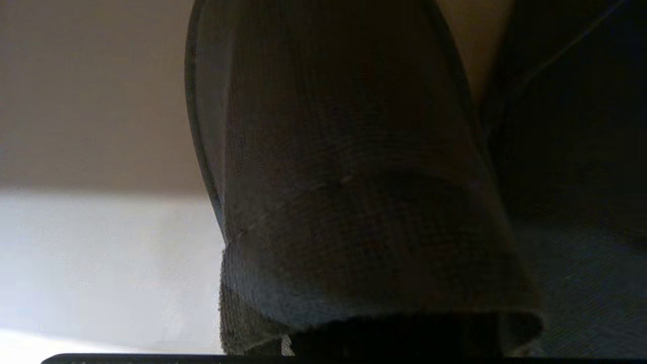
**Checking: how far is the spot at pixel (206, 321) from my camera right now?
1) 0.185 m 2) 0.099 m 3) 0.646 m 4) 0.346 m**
1)

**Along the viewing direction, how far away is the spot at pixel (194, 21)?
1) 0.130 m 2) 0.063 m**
1)

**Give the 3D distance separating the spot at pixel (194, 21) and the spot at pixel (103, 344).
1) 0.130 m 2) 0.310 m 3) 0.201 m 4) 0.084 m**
3)

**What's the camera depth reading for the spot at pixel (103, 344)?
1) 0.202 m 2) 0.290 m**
1)

